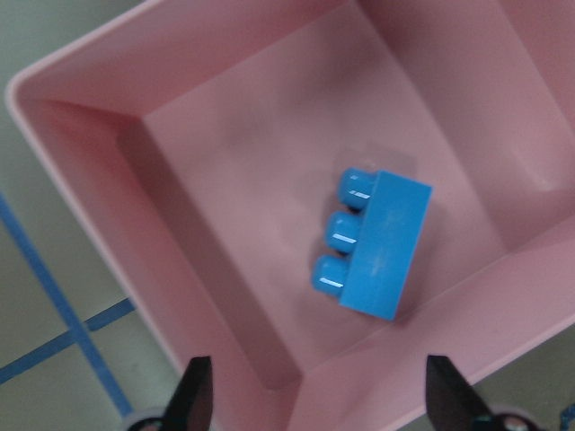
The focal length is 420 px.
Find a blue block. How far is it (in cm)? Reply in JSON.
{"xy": [375, 238], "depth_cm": 27.4}
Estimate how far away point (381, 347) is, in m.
0.281
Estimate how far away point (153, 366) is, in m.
0.304
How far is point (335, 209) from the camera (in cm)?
30.6
